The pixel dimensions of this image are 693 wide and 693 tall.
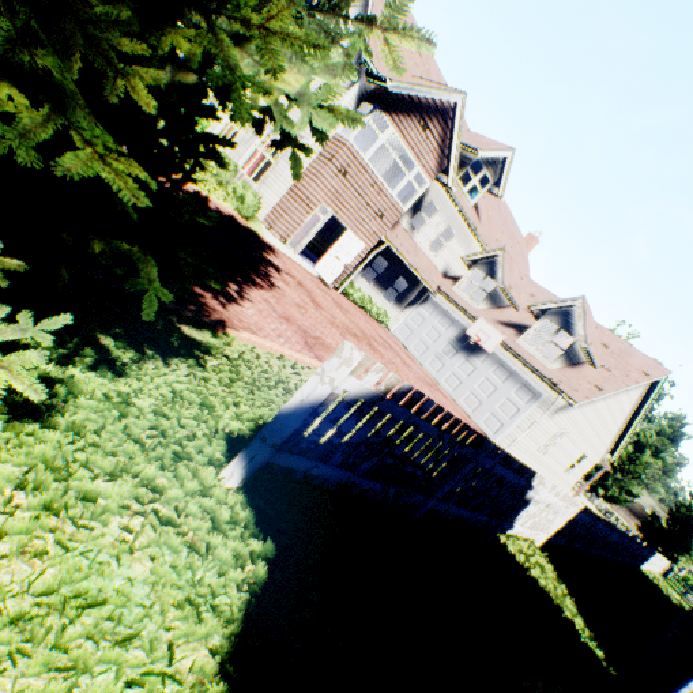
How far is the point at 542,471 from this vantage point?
68.2 feet

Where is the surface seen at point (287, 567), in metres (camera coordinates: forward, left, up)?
(2.72, 0.37, -1.40)

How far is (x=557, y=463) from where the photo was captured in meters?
21.1

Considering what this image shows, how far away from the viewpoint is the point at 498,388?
18.9m

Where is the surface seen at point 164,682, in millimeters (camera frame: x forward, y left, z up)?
(1953, 823, -1528)

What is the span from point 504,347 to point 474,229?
7.12 meters

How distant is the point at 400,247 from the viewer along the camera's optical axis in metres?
20.5

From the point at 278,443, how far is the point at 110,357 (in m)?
2.21

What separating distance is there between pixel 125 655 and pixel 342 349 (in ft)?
6.55

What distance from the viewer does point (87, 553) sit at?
7.53 ft

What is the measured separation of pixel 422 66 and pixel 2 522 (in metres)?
23.9

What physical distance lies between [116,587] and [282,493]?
1314 mm

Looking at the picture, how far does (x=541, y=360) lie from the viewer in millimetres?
18445

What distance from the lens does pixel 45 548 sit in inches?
85.6

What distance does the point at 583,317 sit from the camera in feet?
57.4

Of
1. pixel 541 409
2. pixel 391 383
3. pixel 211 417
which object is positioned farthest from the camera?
pixel 541 409

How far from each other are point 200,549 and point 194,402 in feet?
6.31

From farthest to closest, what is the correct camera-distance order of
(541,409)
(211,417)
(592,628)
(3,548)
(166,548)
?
1. (541,409)
2. (592,628)
3. (211,417)
4. (166,548)
5. (3,548)

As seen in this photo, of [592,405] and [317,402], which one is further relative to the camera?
[592,405]

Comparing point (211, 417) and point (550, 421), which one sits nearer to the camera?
point (211, 417)

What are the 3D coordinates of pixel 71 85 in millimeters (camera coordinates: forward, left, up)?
(2304, 1342, 1277)

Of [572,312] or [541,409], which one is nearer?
[541,409]

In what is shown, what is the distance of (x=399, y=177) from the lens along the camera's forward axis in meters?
18.7
